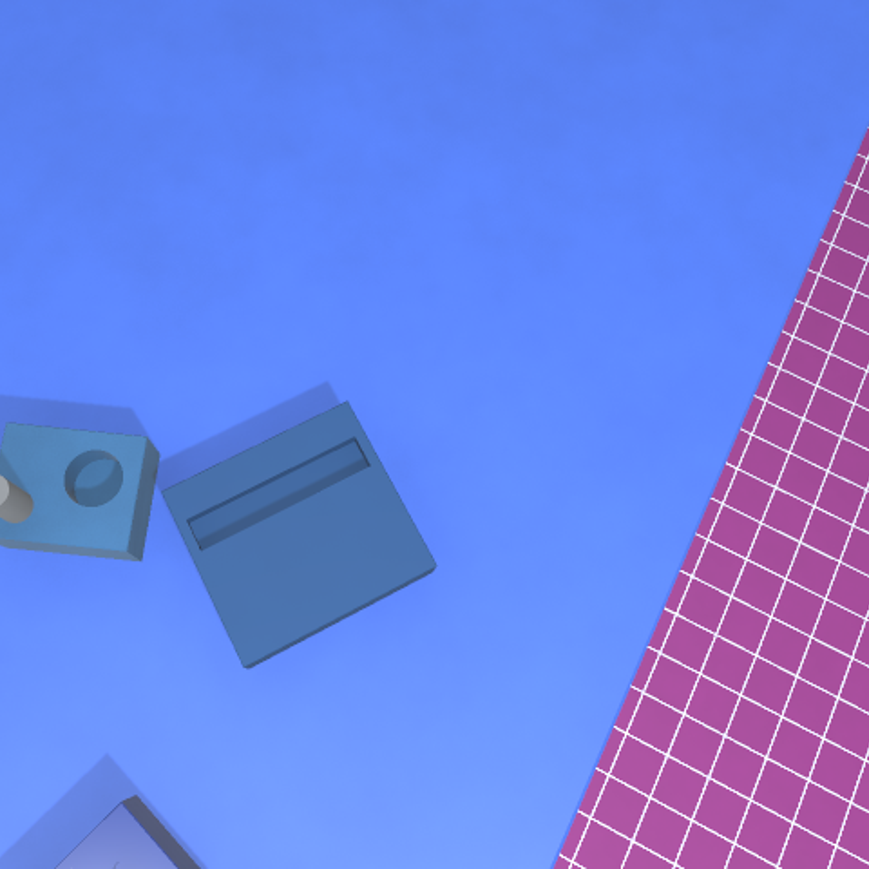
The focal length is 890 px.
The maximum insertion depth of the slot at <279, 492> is 8 mm.
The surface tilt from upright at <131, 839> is 90 deg.
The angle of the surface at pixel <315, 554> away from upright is 90 deg.
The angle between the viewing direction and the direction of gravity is 18 deg.
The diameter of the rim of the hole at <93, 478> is 28 mm.
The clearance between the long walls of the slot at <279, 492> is 17 mm.
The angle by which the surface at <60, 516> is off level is 0 deg.
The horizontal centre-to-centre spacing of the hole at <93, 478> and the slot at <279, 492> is 86 mm.
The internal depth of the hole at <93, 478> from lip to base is 17 mm.
